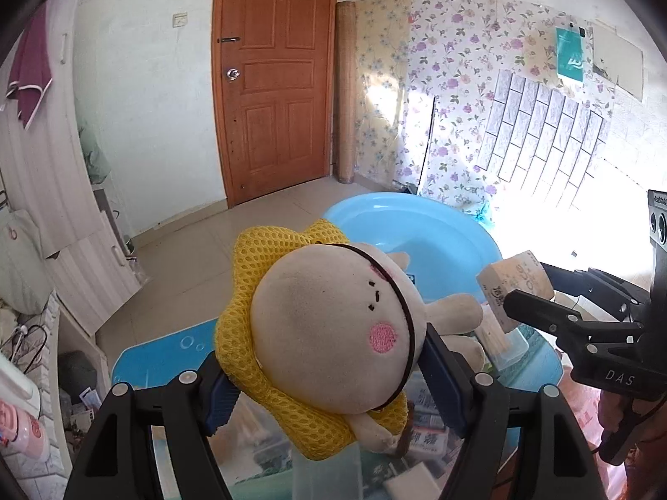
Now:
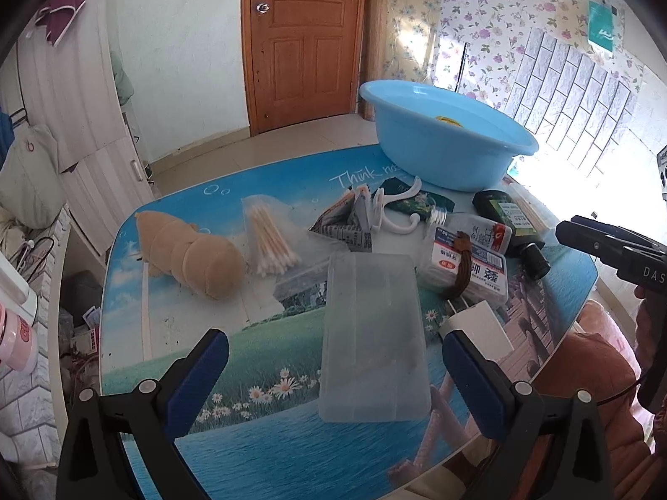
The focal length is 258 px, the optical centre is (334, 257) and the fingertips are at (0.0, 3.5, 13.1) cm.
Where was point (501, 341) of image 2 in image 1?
[431, 493]
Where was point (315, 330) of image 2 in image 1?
[287, 486]
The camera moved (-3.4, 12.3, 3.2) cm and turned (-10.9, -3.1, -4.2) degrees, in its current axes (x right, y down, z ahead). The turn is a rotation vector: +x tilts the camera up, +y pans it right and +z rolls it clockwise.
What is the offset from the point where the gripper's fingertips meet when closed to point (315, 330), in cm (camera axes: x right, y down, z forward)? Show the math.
Match in image 1: (287, 486)
Lens distortion: too large to triangulate
Depth by eye ≈ 17.3 cm
Right of the camera = (x - centre x) · depth / focal length = (315 - 334) · 17.3 / 258 = -1.3 cm
Down from the camera = (y - centre y) · depth / focal length = (330 - 257) · 17.3 / 258 = 4.9 cm
From the fingertips = (right, down, depth) - fingertips = (-1.3, 4.9, 17.3) - (0.0, 3.5, 13.1) = (-1.3, 1.4, 4.2) cm
Between the fingers? no
